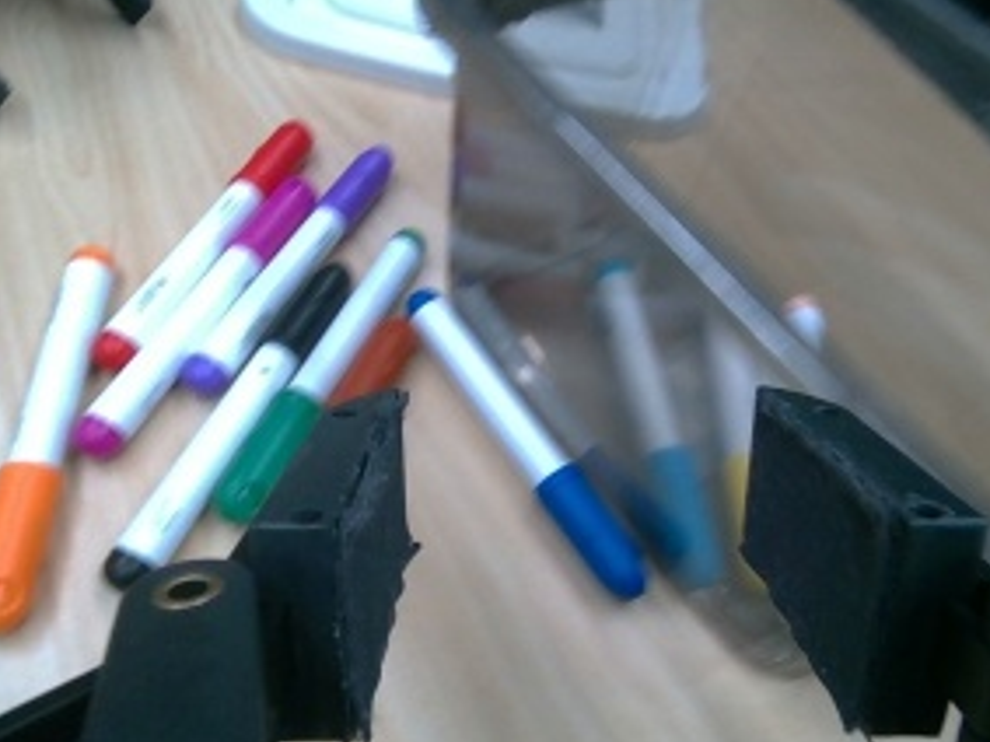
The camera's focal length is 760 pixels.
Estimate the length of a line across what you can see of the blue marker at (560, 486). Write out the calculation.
True span: about 13.3 cm
Edge pixels: (416, 293), (640, 593)
Span in the image = sqrt((640 - 416)^2 + (593 - 293)^2) = 374 px
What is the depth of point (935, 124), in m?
0.264
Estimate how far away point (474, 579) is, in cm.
24.4
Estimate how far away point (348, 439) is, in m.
0.089
